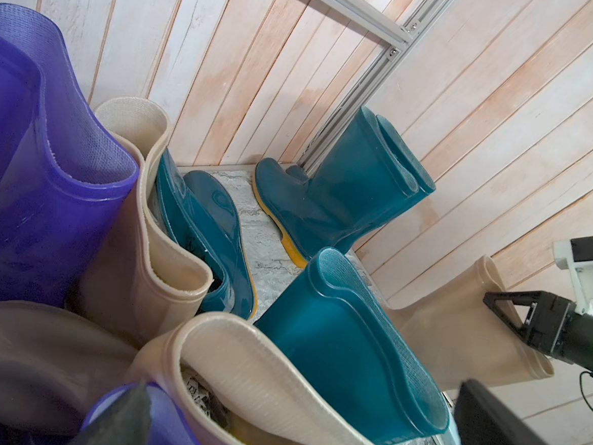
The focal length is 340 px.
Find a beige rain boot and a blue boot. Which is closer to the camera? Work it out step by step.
Beige rain boot: at (232, 353), depth ≈ 15.7 cm
Blue boot: at (370, 180), depth ≈ 54.2 cm
Comparison: 15.7 < 54.2
Answer: beige rain boot
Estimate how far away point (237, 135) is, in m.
0.683
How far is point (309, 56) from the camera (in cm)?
63.6
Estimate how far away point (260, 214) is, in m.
0.674
